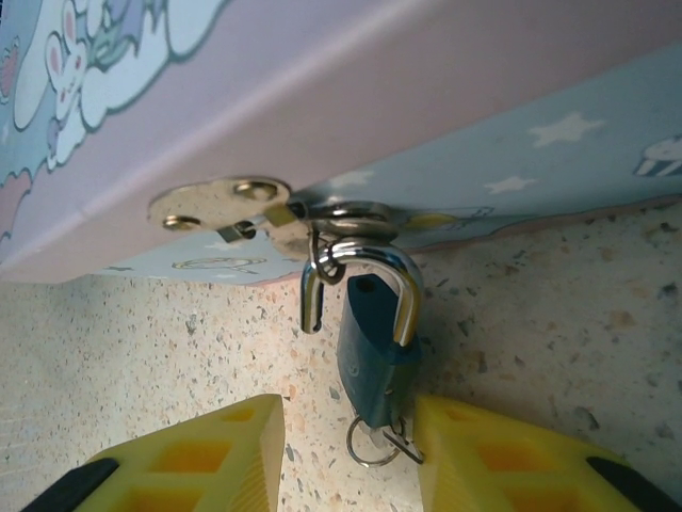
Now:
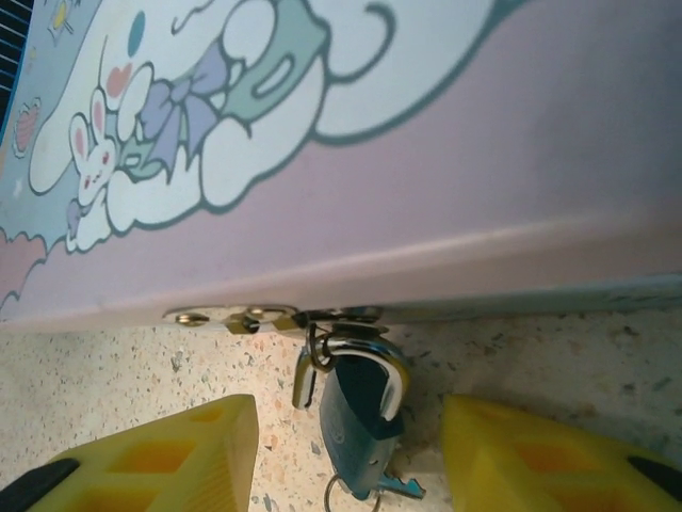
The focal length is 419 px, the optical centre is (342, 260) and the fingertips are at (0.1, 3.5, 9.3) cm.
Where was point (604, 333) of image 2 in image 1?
[638, 233]
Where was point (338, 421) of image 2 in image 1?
[352, 352]
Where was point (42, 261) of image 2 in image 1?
[28, 192]
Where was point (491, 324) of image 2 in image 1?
[512, 241]
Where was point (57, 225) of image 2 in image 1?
[39, 151]
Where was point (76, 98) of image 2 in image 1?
[49, 19]
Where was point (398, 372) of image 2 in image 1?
[410, 286]
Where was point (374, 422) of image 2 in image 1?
[388, 347]
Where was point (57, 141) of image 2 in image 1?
[35, 70]
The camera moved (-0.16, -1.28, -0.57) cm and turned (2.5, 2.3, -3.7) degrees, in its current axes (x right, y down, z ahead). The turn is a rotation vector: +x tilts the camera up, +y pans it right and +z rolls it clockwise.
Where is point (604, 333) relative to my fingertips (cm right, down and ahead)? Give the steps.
In image 1: (638, 233)
Lens distortion: small
With the camera's turn undone = (638, 233) rotated by (-2.5, -2.3, 3.7) degrees = (614, 270)
Parallax in y = 270 - 333 = -63 px
Pixels from centre = 270 - 260 = 10 px
Depth = (focal length · move down - pixels from centre · move ahead) / parallax = (419 · (-1.28) - 10 · (-0.57)) / (-63) = (-536.32 - (-5.7)) / (-63) = -530.62 / (-63) = 8.4 cm
Right of the camera = (x - centre x) · depth / focal length = (604 - 342) · 8.4 / 419 = 5.3 cm
Down from the camera = (y - centre y) · depth / focal length = (333 - 260) · 8.4 / 419 = 1.5 cm
Offset = (right, down, depth) - fingertips = (5.3, 1.5, 8.4) - (0.1, 3.5, 9.3) = (5.2, -2.0, -0.9) cm
Between the fingers? no
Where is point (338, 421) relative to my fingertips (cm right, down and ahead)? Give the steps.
In image 1: (352, 352)
Lens distortion: small
With the camera's turn undone = (352, 352) rotated by (-2.5, -2.3, 3.7) degrees = (329, 371)
Parallax in y = 371 - 421 = -50 px
Pixels from centre = 371 - 260 = 111 px
Depth = (focal length · move down - pixels from centre · move ahead) / parallax = (419 · (-1.28) - 111 · (-0.57)) / (-50) = (-536.32 - (-63.27)) / (-50) = -473.05 / (-50) = 9.5 cm
Right of the camera = (x - centre x) · depth / focal length = (338 - 342) · 9.5 / 419 = -0.1 cm
Down from the camera = (y - centre y) · depth / focal length = (421 - 260) · 9.5 / 419 = 3.7 cm
Offset = (right, down, depth) - fingertips = (-0.1, 3.7, 9.5) - (0.1, 3.5, 9.3) = (-0.2, 0.2, 0.2) cm
Between the fingers? yes
